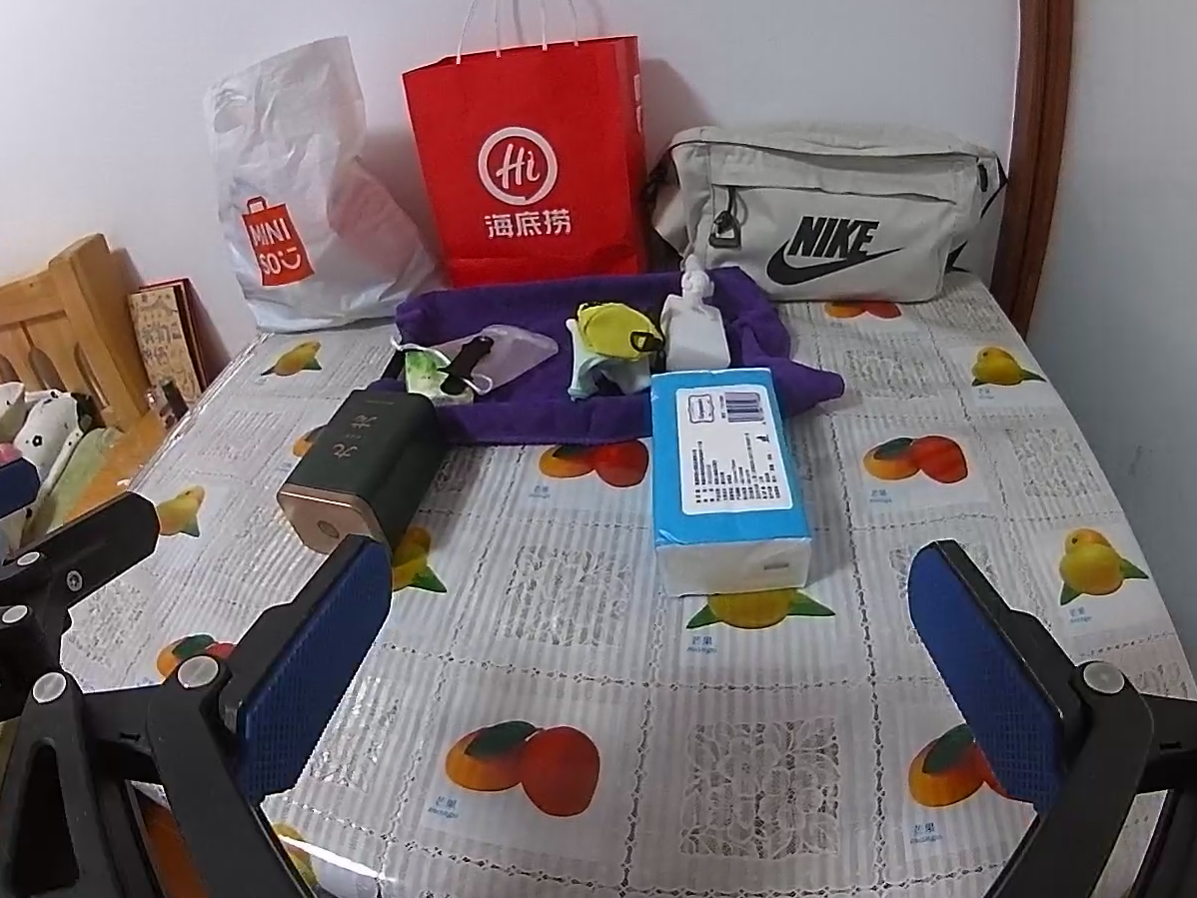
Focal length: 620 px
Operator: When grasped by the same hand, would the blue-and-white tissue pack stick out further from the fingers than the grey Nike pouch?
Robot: no
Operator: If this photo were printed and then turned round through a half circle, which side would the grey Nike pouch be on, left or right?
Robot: left
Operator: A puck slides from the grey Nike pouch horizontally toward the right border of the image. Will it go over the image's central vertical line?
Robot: no
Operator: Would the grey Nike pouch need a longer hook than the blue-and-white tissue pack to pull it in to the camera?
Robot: yes
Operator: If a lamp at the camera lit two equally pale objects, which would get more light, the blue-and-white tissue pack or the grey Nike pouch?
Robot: the blue-and-white tissue pack
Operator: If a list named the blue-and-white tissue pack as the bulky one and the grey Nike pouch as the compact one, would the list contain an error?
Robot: yes
